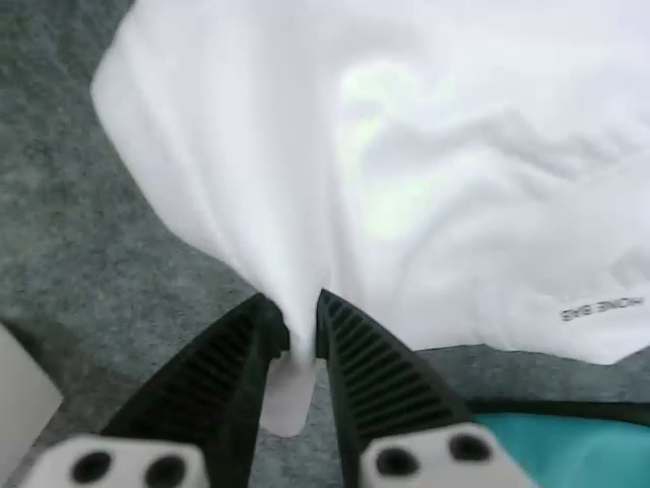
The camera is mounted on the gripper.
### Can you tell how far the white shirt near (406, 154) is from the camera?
5.6 inches

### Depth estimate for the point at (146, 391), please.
3.5 inches

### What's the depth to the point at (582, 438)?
6.7 inches

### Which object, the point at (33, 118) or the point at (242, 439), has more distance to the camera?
the point at (33, 118)

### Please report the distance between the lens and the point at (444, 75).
5.3 inches

